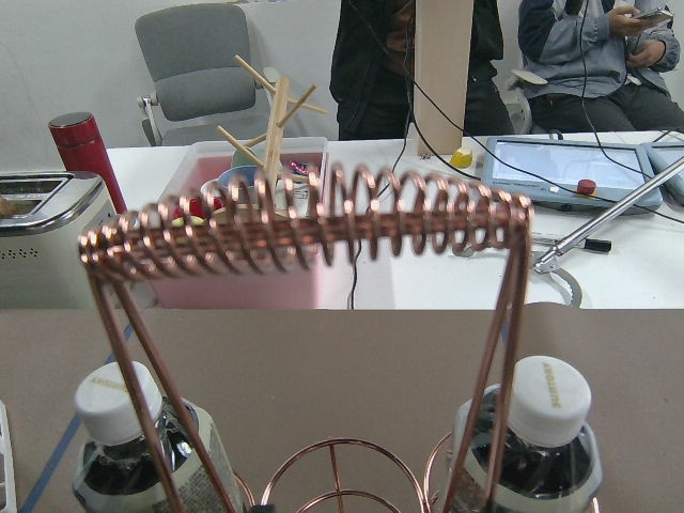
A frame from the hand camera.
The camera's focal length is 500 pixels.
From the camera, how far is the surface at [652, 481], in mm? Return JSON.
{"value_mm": 373}
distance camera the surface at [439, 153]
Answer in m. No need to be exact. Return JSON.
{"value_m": 1.05}
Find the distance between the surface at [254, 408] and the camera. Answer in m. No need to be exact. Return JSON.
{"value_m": 0.45}
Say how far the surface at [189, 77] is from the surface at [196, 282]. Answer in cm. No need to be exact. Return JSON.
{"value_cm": 170}
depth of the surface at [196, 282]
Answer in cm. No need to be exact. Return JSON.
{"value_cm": 65}
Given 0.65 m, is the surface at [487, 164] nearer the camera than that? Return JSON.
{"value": false}
